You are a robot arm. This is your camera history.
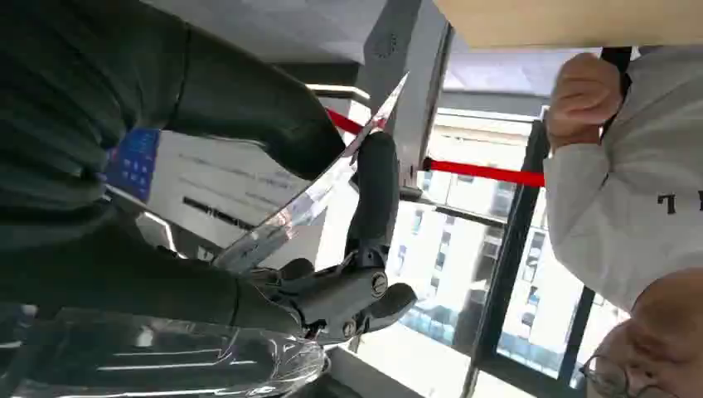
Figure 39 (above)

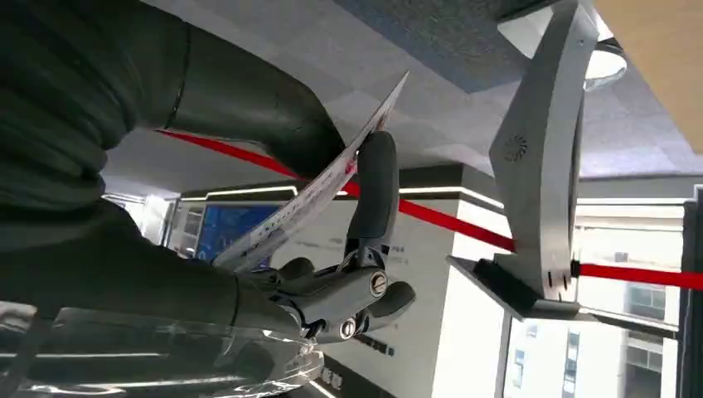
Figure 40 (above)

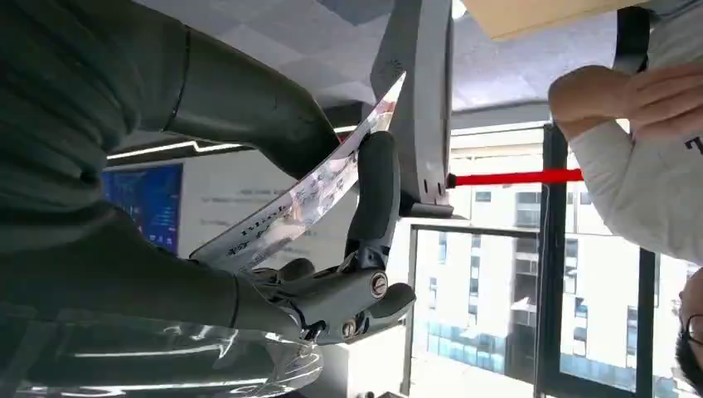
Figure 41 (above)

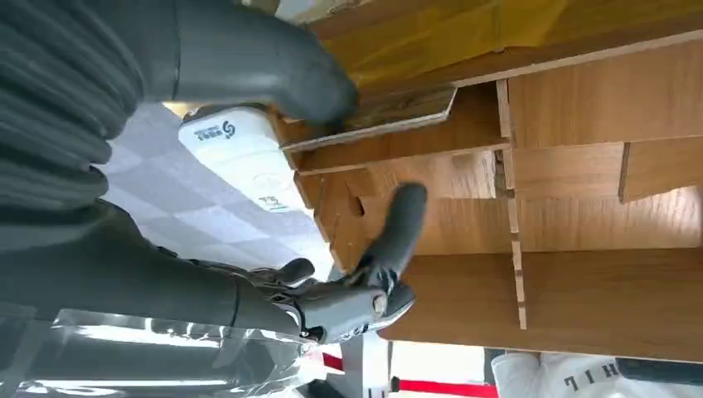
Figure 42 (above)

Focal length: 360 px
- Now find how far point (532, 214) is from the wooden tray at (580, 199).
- 0.03 m
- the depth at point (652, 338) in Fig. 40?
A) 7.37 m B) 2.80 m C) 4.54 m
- B) 2.80 m
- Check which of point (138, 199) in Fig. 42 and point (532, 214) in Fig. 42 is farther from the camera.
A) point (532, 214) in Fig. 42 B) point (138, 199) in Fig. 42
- B) point (138, 199) in Fig. 42
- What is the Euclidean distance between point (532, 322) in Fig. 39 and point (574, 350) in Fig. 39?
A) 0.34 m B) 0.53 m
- A) 0.34 m
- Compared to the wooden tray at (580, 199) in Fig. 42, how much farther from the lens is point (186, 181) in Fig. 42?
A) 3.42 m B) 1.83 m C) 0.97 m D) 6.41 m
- B) 1.83 m
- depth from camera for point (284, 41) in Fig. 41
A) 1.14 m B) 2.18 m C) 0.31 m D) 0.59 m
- B) 2.18 m
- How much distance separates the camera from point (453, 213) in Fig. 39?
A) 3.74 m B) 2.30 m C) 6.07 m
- A) 3.74 m
